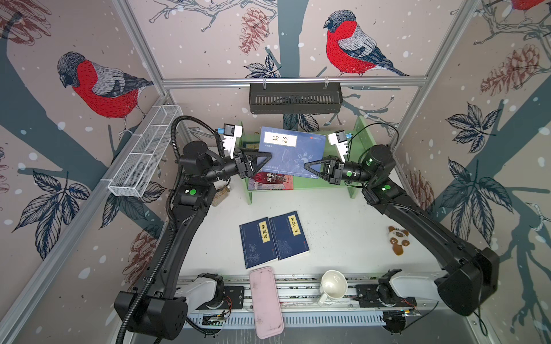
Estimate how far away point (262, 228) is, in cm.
89.5
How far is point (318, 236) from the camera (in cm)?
89.1
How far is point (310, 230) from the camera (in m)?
0.909
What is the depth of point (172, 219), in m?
0.450
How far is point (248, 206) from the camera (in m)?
0.985
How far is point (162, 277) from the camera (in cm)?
39.6
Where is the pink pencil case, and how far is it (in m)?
(265, 293), 0.731 m
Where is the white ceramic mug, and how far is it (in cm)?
(333, 285), 75.9 cm
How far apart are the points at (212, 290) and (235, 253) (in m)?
0.226
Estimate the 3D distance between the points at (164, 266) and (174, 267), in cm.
1.8
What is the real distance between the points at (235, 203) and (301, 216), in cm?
31.5
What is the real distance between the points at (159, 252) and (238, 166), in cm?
25.1
